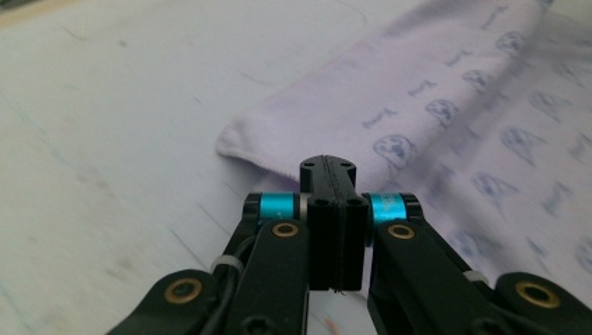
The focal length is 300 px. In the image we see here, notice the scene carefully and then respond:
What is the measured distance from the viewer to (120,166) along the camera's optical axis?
0.600 feet

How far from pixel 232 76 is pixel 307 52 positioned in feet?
0.228

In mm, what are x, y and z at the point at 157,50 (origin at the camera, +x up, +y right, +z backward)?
(97, -115, -252)

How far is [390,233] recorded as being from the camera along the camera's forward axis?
2.81 inches

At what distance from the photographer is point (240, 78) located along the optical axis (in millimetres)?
235

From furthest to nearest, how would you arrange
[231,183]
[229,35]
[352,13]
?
[352,13], [229,35], [231,183]

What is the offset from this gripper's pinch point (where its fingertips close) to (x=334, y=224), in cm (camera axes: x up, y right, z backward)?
(-0.9, 0.0, 3.2)

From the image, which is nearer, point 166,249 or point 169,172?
point 166,249

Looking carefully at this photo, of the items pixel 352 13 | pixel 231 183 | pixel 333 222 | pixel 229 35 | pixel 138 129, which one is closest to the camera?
pixel 333 222

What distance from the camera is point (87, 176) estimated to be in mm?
178

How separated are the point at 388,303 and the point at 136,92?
22.3 cm

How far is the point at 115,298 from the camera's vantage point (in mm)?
140

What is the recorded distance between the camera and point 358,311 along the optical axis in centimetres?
14.0

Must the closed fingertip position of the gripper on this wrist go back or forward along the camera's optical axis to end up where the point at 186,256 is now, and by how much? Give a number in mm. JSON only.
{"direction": "forward", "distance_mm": 40}

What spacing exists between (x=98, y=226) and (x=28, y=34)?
21.7 cm

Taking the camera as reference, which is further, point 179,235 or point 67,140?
point 67,140

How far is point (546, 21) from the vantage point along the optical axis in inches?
12.16

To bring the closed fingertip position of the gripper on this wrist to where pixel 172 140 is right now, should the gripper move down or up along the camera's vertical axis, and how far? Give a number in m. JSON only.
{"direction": "up", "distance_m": 0.024}

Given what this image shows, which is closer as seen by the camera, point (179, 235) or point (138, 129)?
point (179, 235)

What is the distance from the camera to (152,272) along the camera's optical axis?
0.147m

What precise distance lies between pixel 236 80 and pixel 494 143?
0.191m

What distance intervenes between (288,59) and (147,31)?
13.1 centimetres

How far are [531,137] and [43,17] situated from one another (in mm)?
418

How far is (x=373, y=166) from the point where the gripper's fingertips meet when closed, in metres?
0.068

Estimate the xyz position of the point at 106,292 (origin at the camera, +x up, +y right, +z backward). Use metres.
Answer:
(-0.059, -0.088, -0.141)

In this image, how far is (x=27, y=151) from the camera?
0.614ft

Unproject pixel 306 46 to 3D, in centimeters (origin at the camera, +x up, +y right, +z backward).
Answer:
(10.5, 1.0, -26.4)
